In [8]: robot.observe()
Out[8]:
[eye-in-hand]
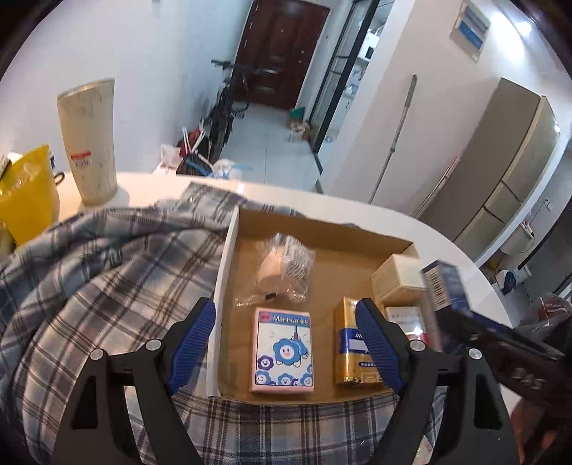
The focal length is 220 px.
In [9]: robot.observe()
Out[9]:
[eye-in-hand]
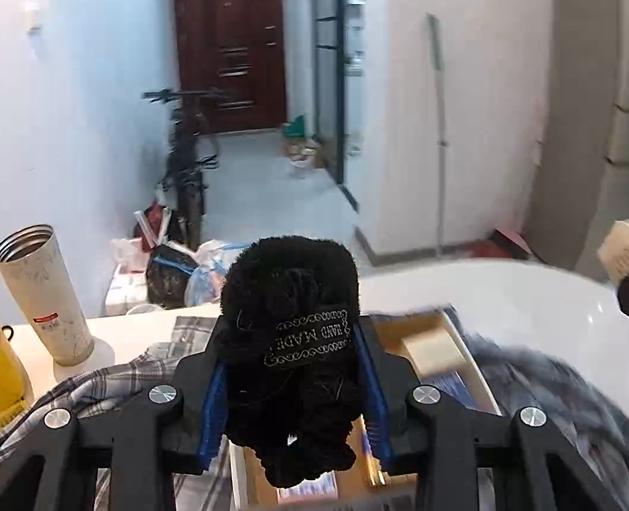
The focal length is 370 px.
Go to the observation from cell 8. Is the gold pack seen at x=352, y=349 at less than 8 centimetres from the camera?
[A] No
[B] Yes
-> [A]
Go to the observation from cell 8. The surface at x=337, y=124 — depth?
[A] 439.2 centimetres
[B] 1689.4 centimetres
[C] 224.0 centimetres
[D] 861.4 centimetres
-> [C]
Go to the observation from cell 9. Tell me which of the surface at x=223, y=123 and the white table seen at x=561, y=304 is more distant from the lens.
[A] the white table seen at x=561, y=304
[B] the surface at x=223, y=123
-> [B]
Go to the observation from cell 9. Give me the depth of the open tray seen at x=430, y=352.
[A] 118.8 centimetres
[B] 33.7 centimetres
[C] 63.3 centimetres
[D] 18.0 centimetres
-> [B]
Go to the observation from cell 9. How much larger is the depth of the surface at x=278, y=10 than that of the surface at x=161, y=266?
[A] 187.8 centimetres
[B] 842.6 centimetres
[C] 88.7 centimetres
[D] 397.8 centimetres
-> [A]
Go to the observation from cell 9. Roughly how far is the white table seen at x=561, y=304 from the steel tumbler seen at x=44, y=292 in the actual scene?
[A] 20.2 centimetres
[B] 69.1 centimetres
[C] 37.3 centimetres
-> [B]
